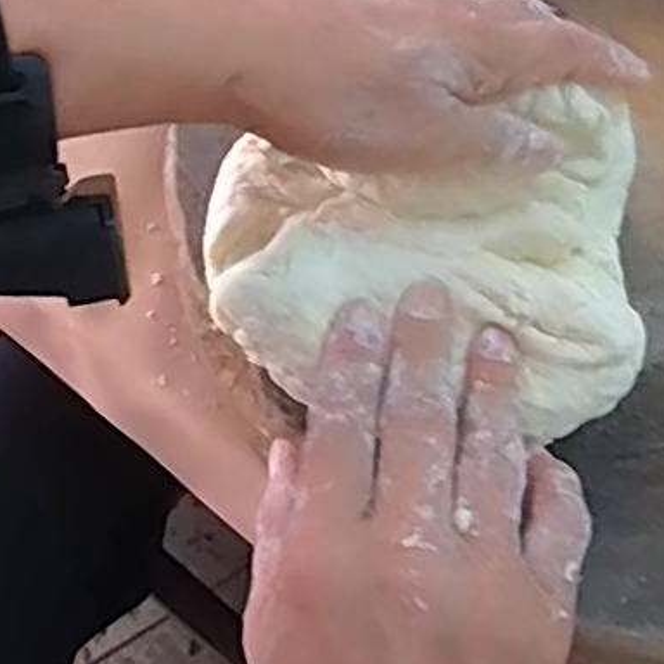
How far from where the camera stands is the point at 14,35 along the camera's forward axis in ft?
0.76

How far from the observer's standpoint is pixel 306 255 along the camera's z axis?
304 millimetres

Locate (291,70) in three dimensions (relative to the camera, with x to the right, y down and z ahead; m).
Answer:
(-0.011, -0.071, 0.256)

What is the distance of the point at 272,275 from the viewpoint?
306 mm

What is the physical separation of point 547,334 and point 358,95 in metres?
0.09

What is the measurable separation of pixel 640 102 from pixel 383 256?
0.498 ft

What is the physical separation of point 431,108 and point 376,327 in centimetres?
6.8

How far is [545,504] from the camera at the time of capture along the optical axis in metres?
0.27

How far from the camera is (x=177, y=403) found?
0.38 m

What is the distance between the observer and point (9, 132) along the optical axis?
24.4cm

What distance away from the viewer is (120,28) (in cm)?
24.1

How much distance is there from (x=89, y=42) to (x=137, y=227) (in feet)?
0.55

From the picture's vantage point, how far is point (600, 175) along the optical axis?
0.33 meters

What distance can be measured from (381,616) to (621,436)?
0.417 ft

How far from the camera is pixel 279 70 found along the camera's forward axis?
0.26m

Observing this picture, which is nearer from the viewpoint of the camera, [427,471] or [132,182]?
[427,471]

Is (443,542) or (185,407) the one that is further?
(185,407)

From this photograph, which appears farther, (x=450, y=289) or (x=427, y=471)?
(x=450, y=289)

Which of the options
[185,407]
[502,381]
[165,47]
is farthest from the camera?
[185,407]

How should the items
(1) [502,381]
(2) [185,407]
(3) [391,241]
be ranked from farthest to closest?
(2) [185,407] > (3) [391,241] > (1) [502,381]

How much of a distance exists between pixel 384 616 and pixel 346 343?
0.265 ft

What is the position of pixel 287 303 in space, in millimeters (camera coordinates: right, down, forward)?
(-14, -10, 301)

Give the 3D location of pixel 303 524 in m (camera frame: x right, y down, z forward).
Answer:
(-0.008, 0.047, 0.256)
